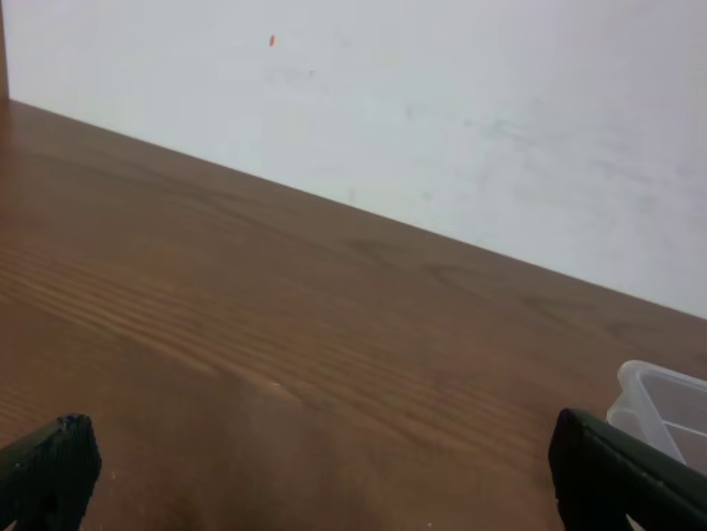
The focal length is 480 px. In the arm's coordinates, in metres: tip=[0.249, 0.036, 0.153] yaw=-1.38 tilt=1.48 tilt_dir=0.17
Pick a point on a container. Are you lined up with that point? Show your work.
Container: at (700, 421)
Where the gripper would land, going straight down: below the image
Offset right in the image ~ 0.264 m
Offset up in the image ~ 0.130 m
Image right, in the arm's axes = (cos(yaw), sin(yaw)) = (cos(-1.38), sin(-1.38)) = (0.190, -0.982)
Image up, in the arm's axes = (-sin(yaw), cos(yaw)) = (0.982, 0.190)
Move = offset right * image right + offset up * image up = 0.264 * (0.190, -0.982) + 0.130 * (0.982, 0.190) = (0.178, -0.235) m
Target = tip + move = (0.249, 0.036) + (0.178, -0.235) = (0.427, -0.199) m
Distance to move = sqrt(0.178**2 + (-0.235)**2) = 0.295 m
Lined up (within 0.02 m)? 0.295 >= 0.02, so no
